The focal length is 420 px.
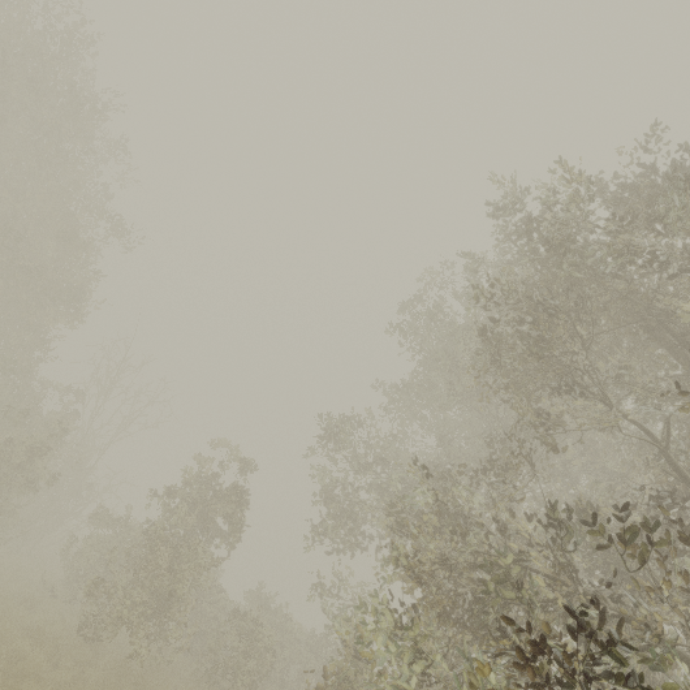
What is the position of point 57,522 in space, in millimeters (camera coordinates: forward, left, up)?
(22589, 14789, -9080)

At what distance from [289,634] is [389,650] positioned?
16800 mm

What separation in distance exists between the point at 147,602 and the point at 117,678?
158cm

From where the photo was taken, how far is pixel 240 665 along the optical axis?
13341 mm

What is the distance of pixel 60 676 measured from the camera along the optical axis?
9.35m

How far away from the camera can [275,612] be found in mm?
19453

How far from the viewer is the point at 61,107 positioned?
598 inches

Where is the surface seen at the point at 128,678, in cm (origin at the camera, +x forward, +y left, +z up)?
(1106, 534, -823)

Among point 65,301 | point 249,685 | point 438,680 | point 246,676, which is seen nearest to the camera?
point 438,680

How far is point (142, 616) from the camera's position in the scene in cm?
1175

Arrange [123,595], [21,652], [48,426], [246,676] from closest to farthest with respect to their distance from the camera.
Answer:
[21,652], [123,595], [246,676], [48,426]

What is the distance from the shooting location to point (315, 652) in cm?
1932

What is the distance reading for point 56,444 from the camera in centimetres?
1783

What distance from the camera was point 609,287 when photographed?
7.41 metres

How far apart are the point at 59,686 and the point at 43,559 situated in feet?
52.0

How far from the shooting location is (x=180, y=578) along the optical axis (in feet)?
39.5

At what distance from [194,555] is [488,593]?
989cm

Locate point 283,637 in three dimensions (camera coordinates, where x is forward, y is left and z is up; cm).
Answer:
(1861, 255, -1230)

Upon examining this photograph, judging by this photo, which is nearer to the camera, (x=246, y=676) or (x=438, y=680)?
(x=438, y=680)

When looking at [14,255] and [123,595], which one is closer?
[123,595]

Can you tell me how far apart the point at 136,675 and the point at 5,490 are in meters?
9.01

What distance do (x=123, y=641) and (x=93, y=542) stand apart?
3.56 metres
